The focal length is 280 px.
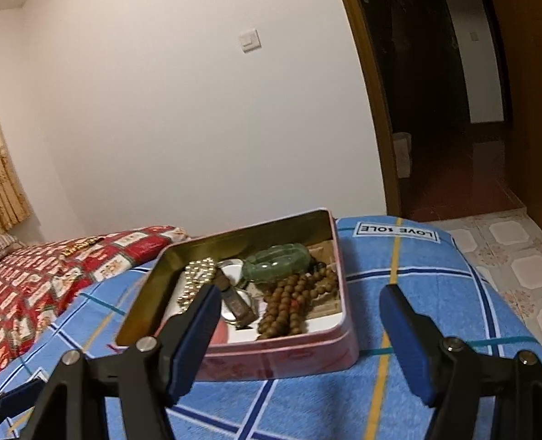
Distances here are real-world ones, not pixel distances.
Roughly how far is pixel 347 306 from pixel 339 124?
1.114 m

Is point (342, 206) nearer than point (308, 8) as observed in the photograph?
No

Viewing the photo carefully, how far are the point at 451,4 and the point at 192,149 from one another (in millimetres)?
2673

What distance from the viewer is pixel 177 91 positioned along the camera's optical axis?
125.7cm

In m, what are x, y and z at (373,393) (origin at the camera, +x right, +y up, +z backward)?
(0.061, -0.110, -0.143)

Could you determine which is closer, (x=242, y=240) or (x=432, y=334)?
(x=432, y=334)

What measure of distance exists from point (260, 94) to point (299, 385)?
1204 millimetres

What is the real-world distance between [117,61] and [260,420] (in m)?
1.741

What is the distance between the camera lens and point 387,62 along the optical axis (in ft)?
7.077

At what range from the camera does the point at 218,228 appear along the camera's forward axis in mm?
1605

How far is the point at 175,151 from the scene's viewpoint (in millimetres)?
1424

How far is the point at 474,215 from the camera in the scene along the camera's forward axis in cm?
118.2

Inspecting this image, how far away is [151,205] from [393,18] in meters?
2.580

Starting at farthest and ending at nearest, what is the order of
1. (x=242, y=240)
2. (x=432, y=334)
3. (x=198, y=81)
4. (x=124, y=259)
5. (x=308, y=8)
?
(x=198, y=81), (x=308, y=8), (x=124, y=259), (x=242, y=240), (x=432, y=334)

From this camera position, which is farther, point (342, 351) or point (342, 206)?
point (342, 206)

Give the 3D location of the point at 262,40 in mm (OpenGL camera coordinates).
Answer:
(-55, 780, -1041)

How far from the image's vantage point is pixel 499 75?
1792 millimetres

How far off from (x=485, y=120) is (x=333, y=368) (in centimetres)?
307.1

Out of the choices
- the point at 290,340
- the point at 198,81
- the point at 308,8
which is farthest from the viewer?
the point at 198,81

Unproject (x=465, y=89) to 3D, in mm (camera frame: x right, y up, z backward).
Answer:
(1853, 1281, -2014)

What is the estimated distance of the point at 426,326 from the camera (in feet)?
0.250

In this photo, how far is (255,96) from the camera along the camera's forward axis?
3.864ft

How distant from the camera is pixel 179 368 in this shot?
0.070 m
